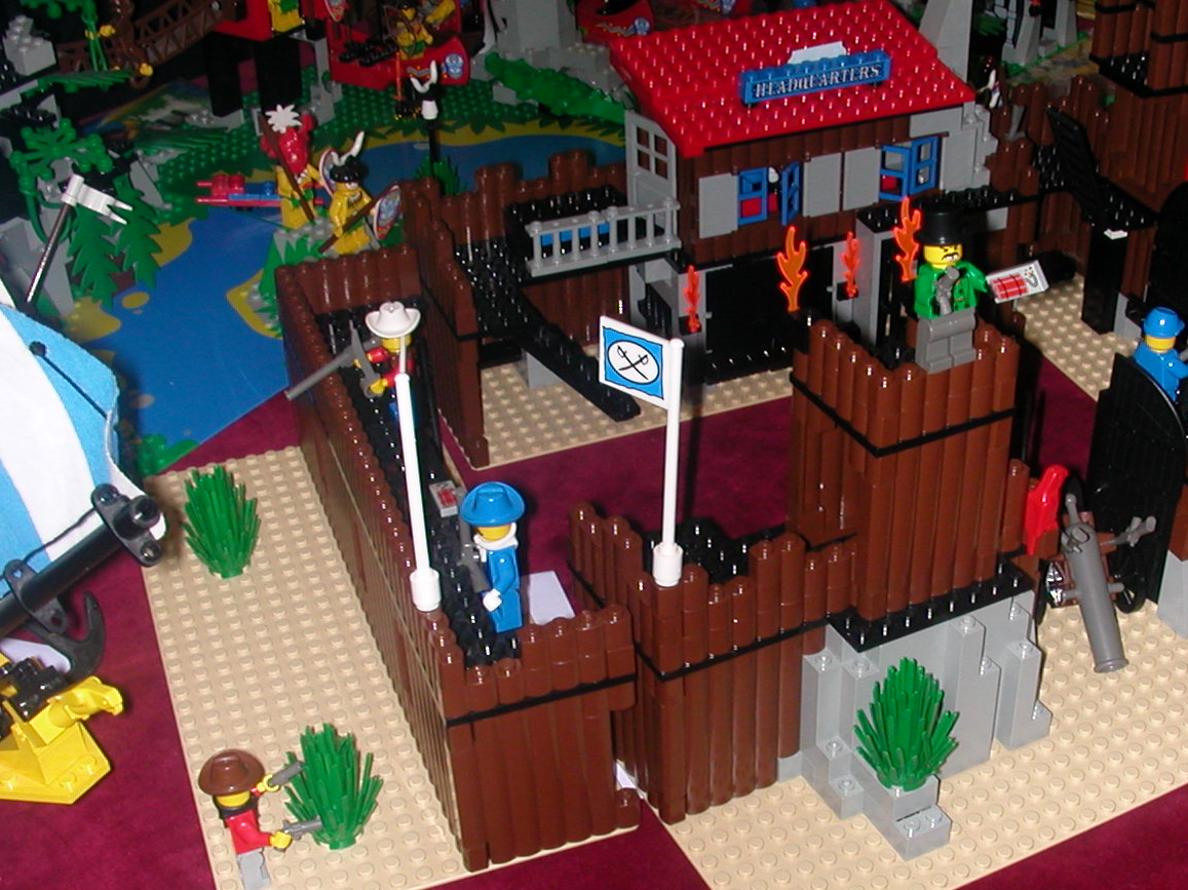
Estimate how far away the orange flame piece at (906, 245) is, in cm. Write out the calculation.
Edge pixels: (908, 196), (903, 282)
Actual size ≈ 2.5 cm
Apparent size = √((908 - 903)² + (282 - 196)²) = 86 px
Focal length ≈ 1750 px
Distance = focal length · actual size / apparent size = 1750 · 2.5 / 86 = 50.9 cm
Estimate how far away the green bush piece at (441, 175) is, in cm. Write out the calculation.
Edge pixels: (420, 164), (462, 190)
Actual size ≈ 2.4 cm
Apparent size = √((462 - 420)² + (190 - 164)²) = 49 px
Distance = focal length · actual size / apparent size = 1750 · 2.4 / 49 = 85.7 cm
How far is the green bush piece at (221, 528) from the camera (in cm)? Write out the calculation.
Edge pixels: (222, 466), (222, 578)
Actual size ≈ 4.0 cm
Apparent size = 578 - 466 = 112 px
Distance = focal length · actual size / apparent size = 1750 · 4.0 / 112 = 62.5 cm
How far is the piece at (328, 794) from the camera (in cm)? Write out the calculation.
Edge pixels: (357, 745), (315, 838)
Actual size ≈ 3.0 cm
Apparent size = √((357 - 315)² + (838 - 745)²) = 102 px
Distance = focal length · actual size / apparent size = 1750 · 3.0 / 102 = 51.5 cm
